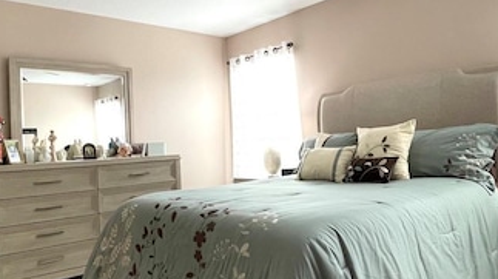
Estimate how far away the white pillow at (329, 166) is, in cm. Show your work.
Edges: (301, 161), (350, 164)
Actual size ≈ 34.3 cm
Size in the image = sqrt((350 - 301)^2 + (164 - 161)^2) = 49 px
Focal length ≈ 400 px
Depth = focal length * actual size / size in the image = 400 * 34.3 / 49 = 280.0 cm
